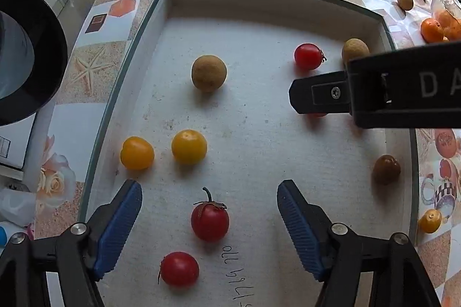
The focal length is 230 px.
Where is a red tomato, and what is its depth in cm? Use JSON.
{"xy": [210, 219], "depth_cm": 11.5}
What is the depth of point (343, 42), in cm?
18.1
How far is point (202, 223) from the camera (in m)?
0.12
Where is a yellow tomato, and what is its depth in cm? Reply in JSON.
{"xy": [189, 146], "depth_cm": 13.2}
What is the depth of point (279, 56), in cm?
17.4
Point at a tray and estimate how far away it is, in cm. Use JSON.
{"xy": [253, 23], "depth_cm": 18.7}
